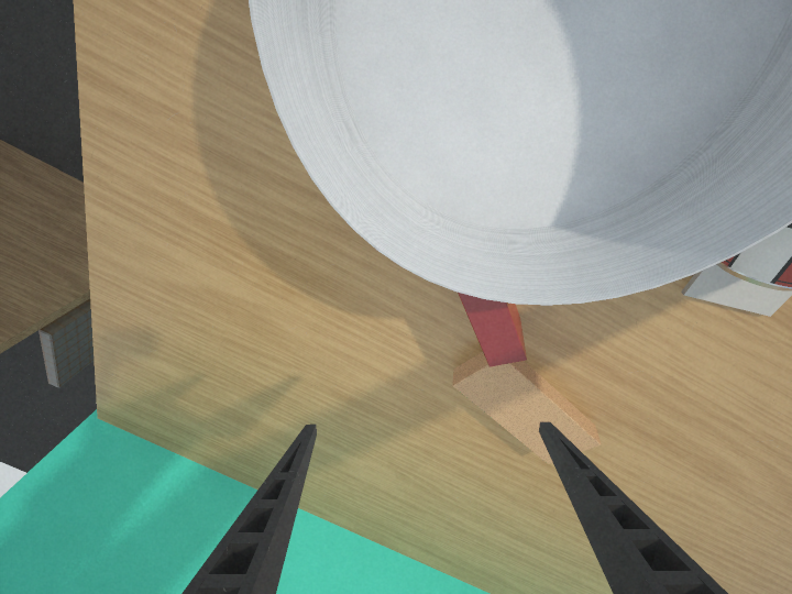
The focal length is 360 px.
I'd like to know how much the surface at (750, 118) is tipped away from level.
88°

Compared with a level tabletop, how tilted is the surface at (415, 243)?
89°

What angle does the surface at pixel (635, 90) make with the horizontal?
0°

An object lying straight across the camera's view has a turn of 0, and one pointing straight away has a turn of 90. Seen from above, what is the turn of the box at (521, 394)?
42°

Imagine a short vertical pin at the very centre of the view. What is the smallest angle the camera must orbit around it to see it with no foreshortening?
55°

